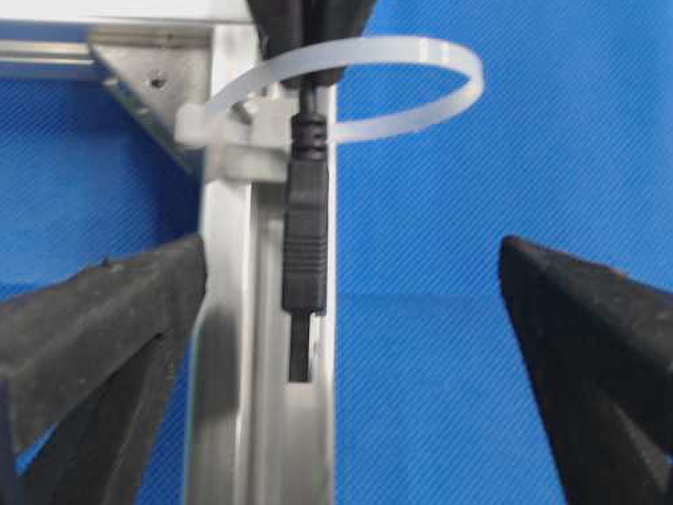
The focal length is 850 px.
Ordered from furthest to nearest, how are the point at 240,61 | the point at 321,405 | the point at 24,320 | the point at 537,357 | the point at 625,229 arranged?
the point at 625,229, the point at 240,61, the point at 321,405, the point at 537,357, the point at 24,320

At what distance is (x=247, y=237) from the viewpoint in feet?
0.607

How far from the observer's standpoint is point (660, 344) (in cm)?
9.2

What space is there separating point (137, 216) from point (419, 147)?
7.6 centimetres

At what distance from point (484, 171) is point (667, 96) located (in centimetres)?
6.0

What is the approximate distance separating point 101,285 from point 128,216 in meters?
0.102

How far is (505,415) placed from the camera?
205 mm

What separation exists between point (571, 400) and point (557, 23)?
0.150m

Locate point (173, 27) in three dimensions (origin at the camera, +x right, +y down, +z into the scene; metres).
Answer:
(-0.039, -0.054, 0.200)

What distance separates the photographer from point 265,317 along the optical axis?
18.7cm

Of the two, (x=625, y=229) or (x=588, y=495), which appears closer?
(x=588, y=495)

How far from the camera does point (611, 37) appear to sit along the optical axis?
0.243 m

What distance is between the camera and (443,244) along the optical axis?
0.715ft

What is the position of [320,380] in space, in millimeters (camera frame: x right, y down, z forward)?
(-3, 27, 178)

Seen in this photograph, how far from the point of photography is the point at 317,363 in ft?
0.587

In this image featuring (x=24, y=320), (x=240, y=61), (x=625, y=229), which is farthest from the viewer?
(x=625, y=229)

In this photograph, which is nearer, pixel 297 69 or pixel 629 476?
pixel 629 476

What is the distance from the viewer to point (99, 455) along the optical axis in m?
0.119

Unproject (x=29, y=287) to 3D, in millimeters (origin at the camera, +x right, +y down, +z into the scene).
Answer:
(-74, 8, 205)

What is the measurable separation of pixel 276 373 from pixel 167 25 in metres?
0.086

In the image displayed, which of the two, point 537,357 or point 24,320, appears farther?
point 537,357

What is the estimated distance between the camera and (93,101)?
8.77 inches

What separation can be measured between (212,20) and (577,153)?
10.4 cm
